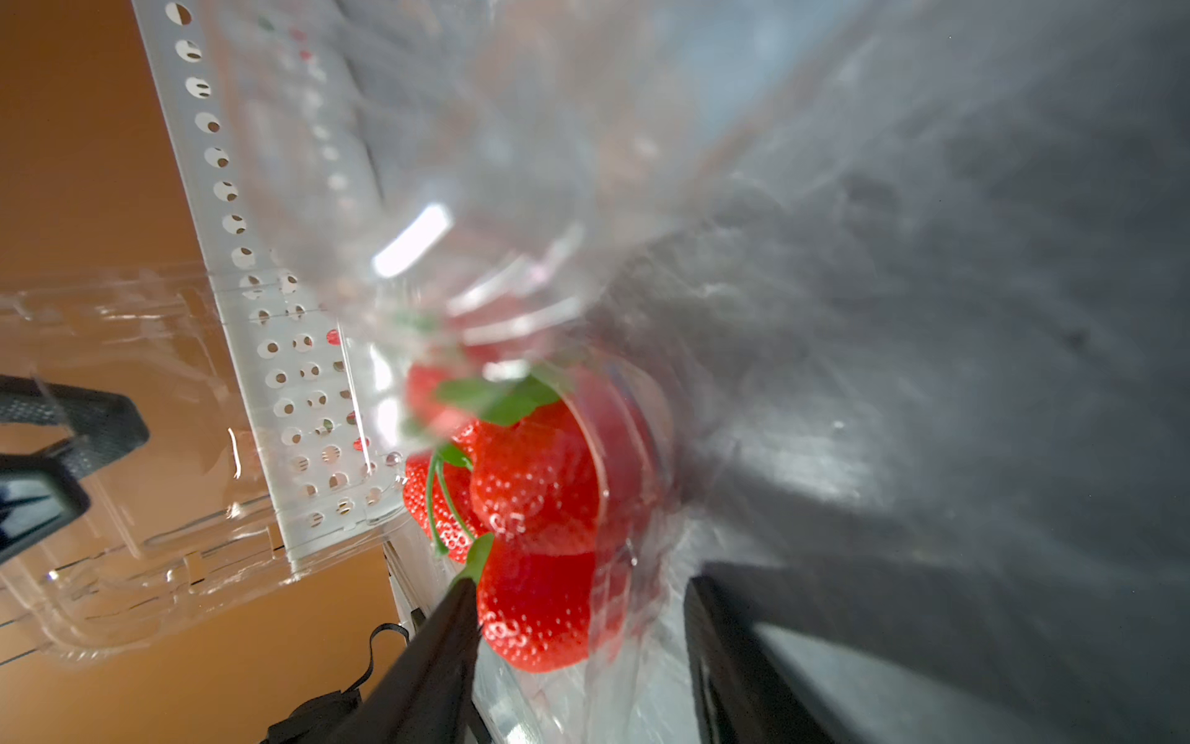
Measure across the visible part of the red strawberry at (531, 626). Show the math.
Real size ≈ 2.5 cm
Edge pixels: (528, 671), (538, 554)
Size in the image = √((538 - 528)² + (671 - 554)²) = 117 px
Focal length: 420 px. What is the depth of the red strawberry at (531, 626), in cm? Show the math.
Depth = focal length · real size / size in the image = 420 · 2.5 / 117 = 9.0 cm
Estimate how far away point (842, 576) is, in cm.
6.7
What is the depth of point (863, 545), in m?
0.063
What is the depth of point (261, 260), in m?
0.212
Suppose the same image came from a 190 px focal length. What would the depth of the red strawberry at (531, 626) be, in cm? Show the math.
Depth = focal length · real size / size in the image = 190 · 2.5 / 117 = 4.1 cm
